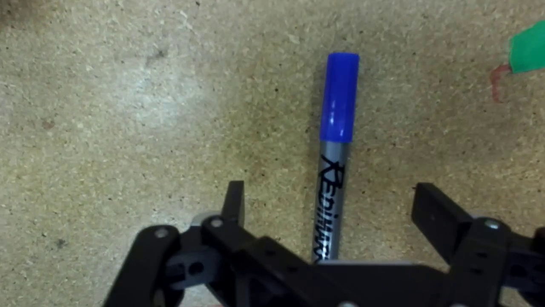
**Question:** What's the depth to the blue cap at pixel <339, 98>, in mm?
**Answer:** 142 mm

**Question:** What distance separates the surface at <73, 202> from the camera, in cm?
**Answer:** 17.4 cm

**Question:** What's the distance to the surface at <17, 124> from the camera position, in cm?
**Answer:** 16.7 cm

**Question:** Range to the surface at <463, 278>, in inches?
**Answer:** 3.1 in

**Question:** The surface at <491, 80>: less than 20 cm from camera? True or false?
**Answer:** true

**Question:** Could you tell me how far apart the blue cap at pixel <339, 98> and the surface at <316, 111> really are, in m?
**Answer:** 0.021 m

